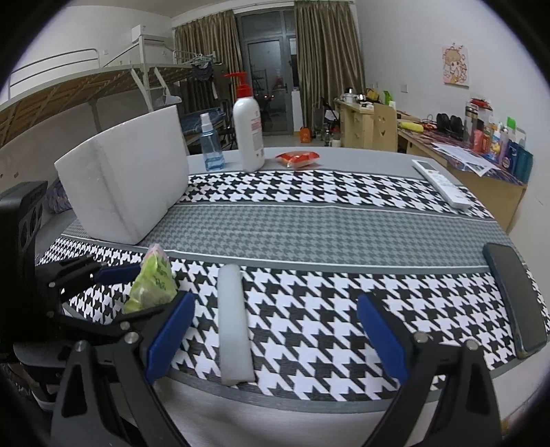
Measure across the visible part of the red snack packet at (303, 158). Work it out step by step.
Real size ≈ 7.9 cm
Edge pixels: (279, 161), (319, 157)
Apparent size = √((319 - 279)² + (161 - 157)²) = 40 px
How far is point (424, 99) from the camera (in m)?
1.158
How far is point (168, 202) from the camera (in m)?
0.310
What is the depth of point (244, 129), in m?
0.342
